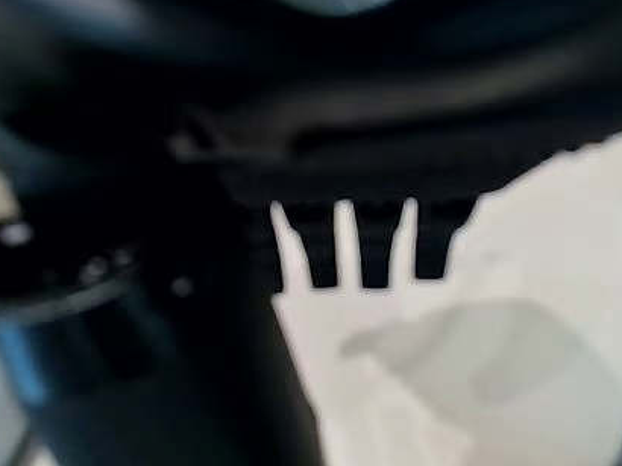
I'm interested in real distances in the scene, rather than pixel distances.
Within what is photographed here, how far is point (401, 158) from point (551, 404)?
17.6cm

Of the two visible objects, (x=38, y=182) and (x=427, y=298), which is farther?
(x=427, y=298)

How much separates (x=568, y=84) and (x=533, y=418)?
17.8cm

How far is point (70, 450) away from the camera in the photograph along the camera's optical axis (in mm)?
70

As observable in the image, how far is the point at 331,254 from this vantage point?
0.124 meters

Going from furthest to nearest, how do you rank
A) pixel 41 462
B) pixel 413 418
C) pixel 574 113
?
pixel 41 462, pixel 413 418, pixel 574 113

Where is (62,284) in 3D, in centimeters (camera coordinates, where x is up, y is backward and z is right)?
(-0.7, -6.8, -3.4)

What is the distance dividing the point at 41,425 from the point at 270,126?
54mm

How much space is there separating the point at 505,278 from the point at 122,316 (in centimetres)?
19.0

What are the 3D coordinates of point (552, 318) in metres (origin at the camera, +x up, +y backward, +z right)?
(-0.039, -0.197, 0.112)

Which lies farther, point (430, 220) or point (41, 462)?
point (41, 462)

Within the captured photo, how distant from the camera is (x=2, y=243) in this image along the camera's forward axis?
7.3 centimetres

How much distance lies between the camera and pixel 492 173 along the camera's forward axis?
0.067 metres

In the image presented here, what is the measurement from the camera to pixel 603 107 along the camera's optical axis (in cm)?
5.4

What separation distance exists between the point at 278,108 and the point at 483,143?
2.7 cm

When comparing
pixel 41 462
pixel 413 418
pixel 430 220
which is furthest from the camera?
pixel 41 462

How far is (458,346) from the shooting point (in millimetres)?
208

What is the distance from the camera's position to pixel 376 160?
0.064 meters

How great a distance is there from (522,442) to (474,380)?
3.3 cm

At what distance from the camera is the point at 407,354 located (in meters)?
0.219

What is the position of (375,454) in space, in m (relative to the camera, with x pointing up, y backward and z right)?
(-0.105, -0.204, 0.030)

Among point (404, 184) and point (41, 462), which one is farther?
point (41, 462)

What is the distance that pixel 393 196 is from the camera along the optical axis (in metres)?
0.073
